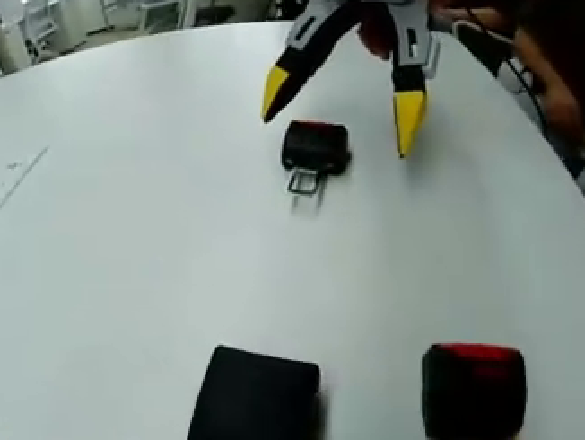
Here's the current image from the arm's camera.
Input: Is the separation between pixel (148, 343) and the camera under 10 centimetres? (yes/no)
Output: No
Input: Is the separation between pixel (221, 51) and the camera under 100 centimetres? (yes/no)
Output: Yes
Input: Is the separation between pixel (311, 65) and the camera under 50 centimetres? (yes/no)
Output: Yes
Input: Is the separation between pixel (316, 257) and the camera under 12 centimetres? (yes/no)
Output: No
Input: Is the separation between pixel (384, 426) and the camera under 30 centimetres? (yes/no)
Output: Yes
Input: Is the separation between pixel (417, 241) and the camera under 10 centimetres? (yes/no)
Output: No
